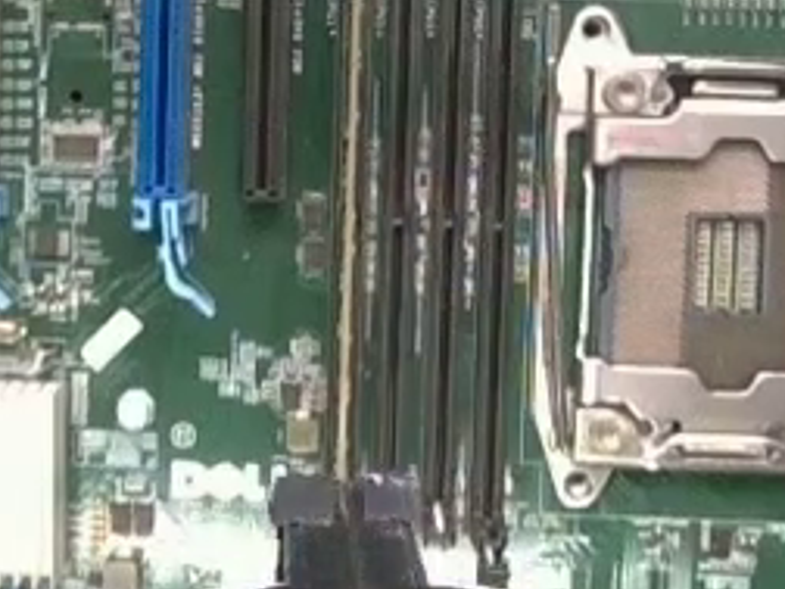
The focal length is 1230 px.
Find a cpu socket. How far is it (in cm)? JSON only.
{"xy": [730, 238], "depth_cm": 25.0}
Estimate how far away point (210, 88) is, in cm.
25.7
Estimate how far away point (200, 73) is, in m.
0.257
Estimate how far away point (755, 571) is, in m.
0.254
